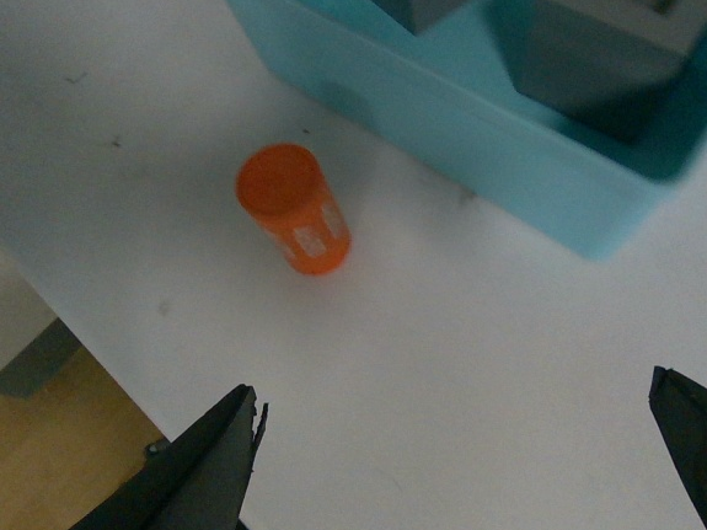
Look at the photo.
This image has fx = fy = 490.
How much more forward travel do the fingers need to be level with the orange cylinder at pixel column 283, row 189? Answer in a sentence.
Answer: Depth-wise, along the approach, the orange cylinder at pixel column 283, row 189 lies in front of the fingers by 6.2 in.
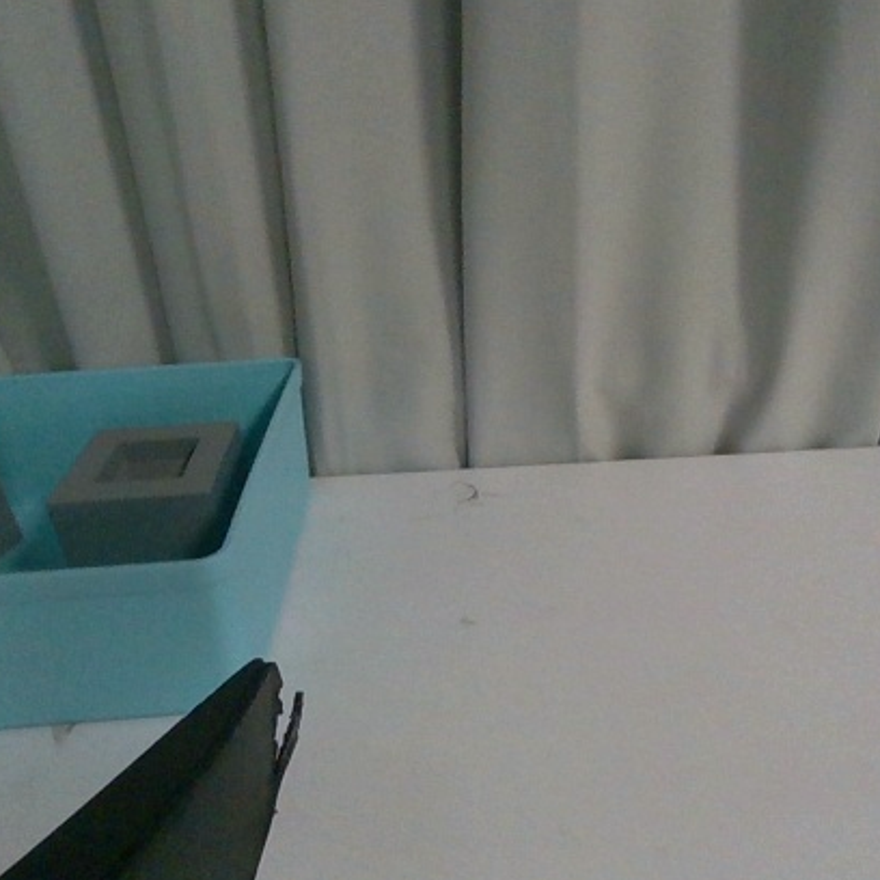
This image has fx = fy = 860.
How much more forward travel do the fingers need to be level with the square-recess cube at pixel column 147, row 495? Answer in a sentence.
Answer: Depth-wise, along the approach, the square-recess cube at pixel column 147, row 495 lies in front of the fingers by 12.9 in.
